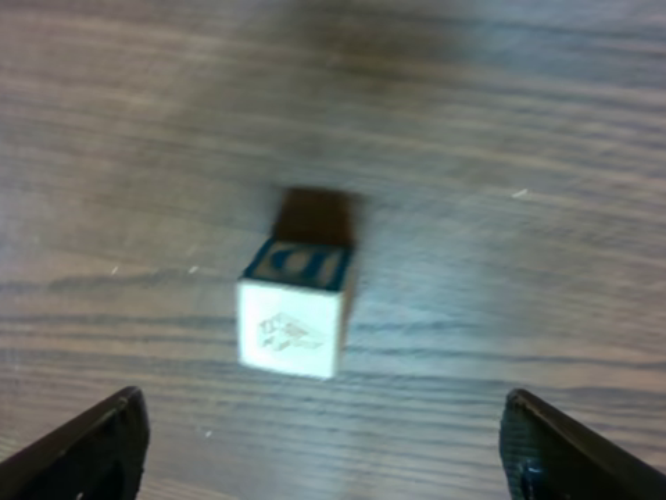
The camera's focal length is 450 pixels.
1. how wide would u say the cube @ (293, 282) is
For the cube @ (293, 282), the width is 30mm.
